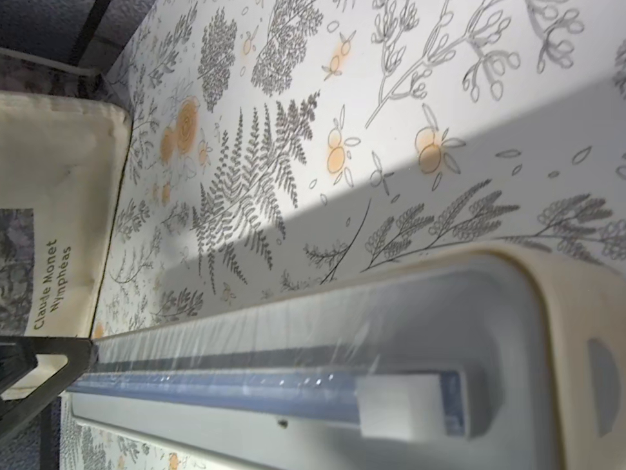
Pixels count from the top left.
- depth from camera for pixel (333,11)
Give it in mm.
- 223 millimeters
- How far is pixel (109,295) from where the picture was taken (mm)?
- 513 millimeters
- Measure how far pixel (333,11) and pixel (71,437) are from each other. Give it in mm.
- 632 millimeters
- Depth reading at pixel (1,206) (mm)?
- 455 millimeters
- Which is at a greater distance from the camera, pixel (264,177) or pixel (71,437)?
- Pixel (71,437)
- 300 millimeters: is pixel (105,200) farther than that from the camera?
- Yes
